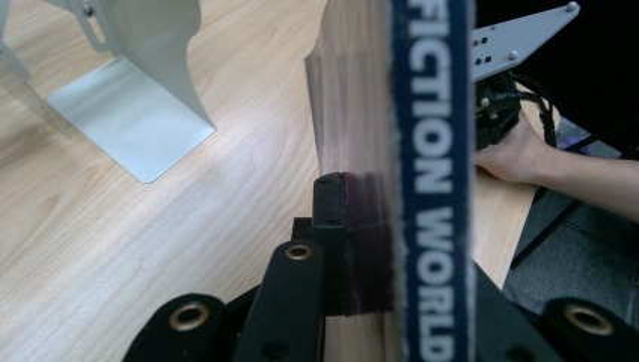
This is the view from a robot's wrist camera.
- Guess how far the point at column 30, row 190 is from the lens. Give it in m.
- Looks like 0.265 m.
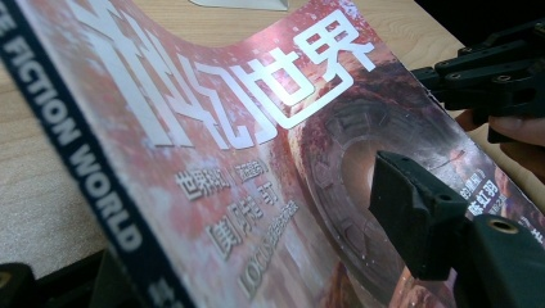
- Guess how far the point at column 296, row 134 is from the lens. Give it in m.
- Looks like 0.126 m.
